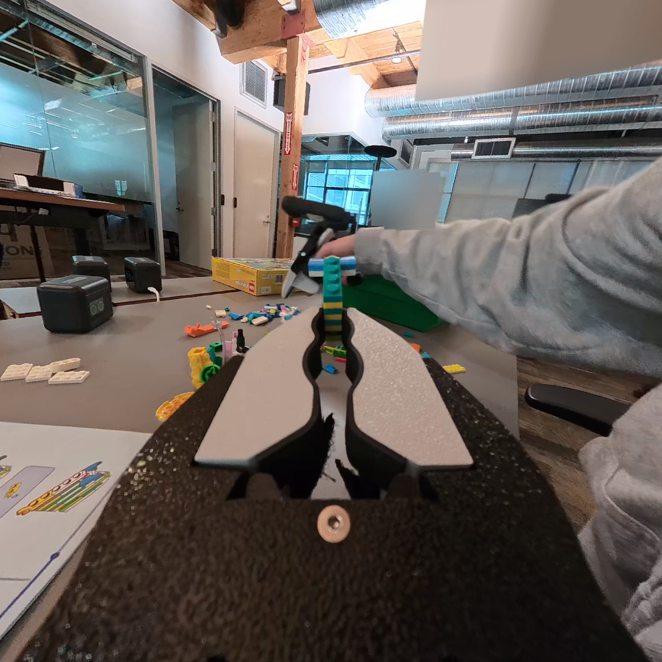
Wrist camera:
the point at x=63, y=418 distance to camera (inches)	8.4
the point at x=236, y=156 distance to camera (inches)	170.1
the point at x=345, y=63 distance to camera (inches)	153.4
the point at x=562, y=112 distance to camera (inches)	148.3
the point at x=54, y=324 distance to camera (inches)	13.3
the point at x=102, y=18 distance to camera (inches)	106.3
